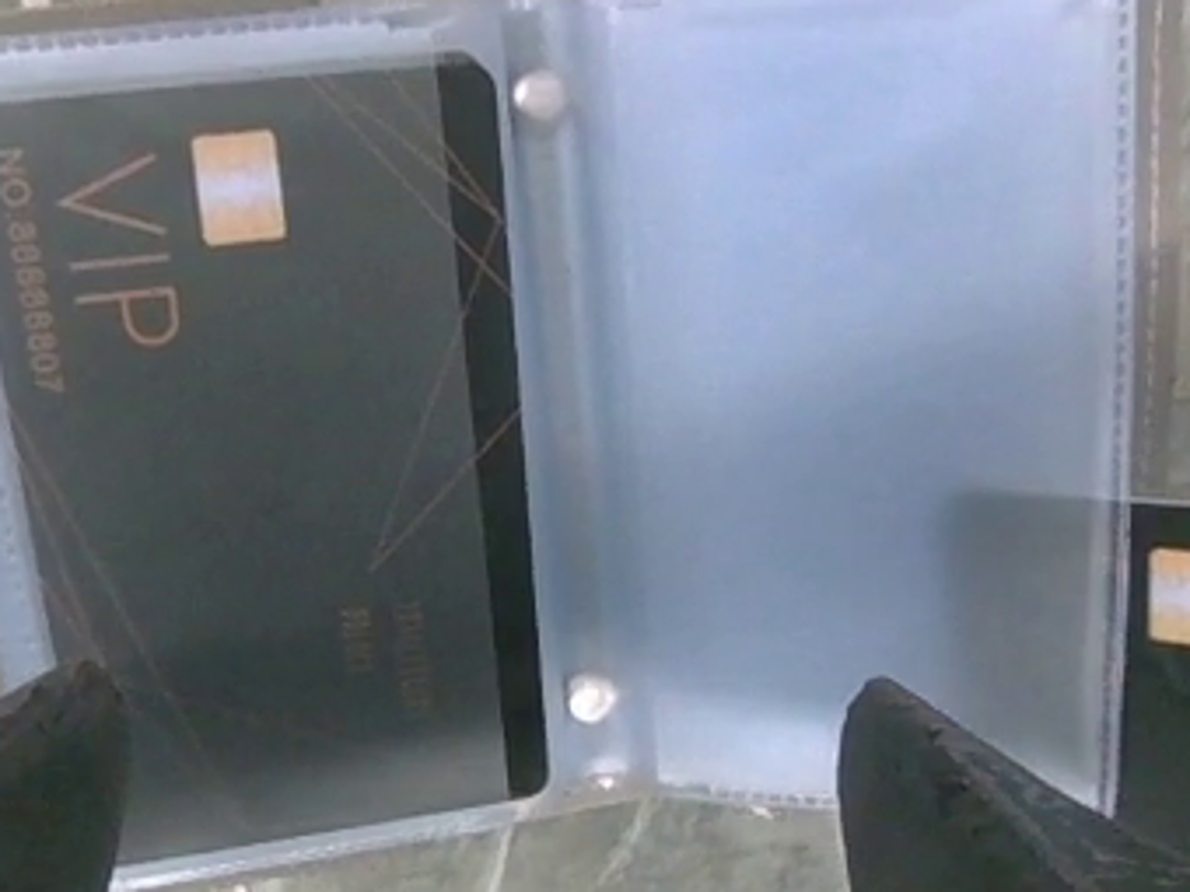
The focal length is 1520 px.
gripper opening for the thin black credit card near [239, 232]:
0.053 metres
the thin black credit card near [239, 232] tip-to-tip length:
0.085 metres
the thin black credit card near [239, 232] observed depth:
0.156 metres
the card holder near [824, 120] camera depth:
0.168 metres
